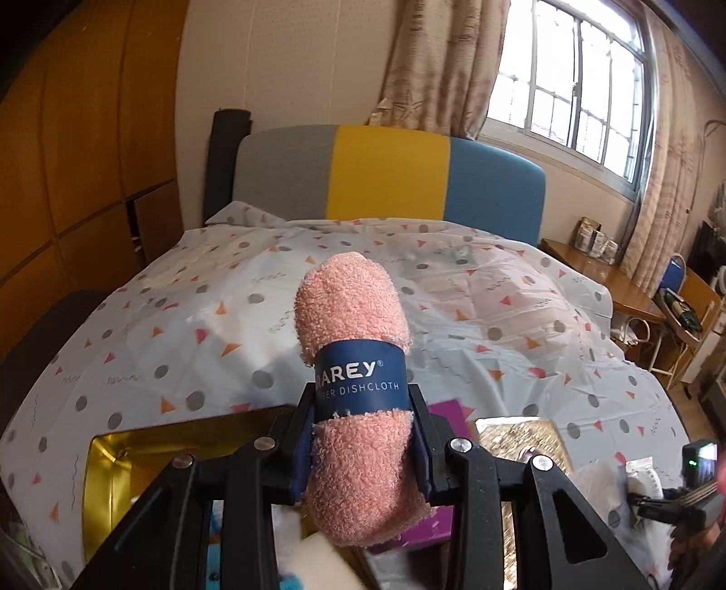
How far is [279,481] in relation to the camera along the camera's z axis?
0.210 feet

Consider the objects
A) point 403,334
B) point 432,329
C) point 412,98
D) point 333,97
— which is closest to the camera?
point 403,334

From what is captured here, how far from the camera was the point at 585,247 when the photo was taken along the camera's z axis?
1.011m

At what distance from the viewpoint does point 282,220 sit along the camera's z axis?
881 millimetres

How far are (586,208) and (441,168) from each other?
88.7 cm

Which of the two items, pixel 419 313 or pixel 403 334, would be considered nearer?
pixel 403 334

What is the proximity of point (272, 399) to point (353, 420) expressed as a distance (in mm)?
279

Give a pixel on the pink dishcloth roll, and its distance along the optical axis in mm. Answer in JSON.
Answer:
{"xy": [355, 399], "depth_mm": 92}

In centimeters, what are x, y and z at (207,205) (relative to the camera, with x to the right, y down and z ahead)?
(-64.0, -46.5, 97.4)

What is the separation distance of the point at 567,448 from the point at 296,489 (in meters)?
0.425

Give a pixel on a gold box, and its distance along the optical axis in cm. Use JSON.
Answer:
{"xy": [150, 459], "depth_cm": 23.4}

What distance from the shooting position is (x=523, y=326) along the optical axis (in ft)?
1.595

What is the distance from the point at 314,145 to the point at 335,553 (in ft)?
3.324

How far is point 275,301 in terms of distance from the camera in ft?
1.571

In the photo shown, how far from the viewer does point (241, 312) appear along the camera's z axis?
1.444ft

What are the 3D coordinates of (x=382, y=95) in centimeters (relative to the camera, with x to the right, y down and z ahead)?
(8.6, -86.5, 83.9)

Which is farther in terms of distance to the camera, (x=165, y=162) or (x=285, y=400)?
(x=165, y=162)

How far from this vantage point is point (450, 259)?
2.296ft

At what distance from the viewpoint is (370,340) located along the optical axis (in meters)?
0.104
